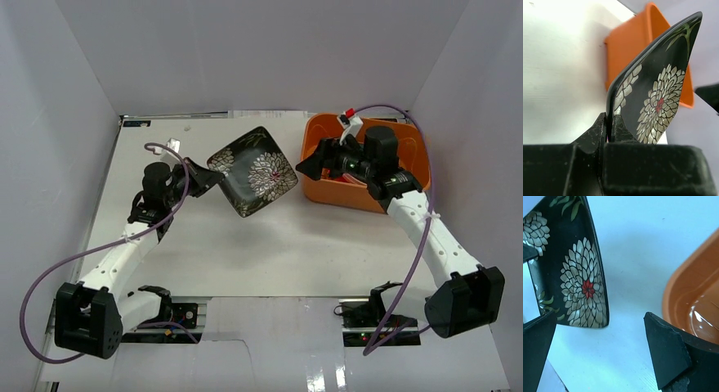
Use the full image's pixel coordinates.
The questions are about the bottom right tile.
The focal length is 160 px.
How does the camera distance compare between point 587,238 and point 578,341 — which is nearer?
point 587,238

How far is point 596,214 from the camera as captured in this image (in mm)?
568

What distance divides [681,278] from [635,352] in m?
0.226

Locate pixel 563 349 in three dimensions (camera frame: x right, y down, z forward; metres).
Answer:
(-0.172, 0.166, 0.471)

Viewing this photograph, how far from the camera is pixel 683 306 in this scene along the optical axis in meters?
0.304

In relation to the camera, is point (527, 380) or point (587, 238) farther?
point (587, 238)

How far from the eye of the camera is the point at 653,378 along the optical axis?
351 millimetres

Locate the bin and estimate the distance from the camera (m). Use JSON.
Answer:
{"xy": [699, 294], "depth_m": 0.328}

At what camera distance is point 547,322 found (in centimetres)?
12.2

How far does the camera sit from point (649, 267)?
1.405ft

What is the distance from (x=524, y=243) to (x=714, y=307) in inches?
14.75

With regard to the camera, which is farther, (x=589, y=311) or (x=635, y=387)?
(x=635, y=387)

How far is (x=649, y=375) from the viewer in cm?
35.6

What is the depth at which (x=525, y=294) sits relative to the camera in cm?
62.5

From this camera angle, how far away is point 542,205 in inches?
9.22

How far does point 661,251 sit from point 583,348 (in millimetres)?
332

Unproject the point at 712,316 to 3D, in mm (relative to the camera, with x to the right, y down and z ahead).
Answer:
(172, 42, 322)

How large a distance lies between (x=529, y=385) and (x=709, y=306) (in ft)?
1.069
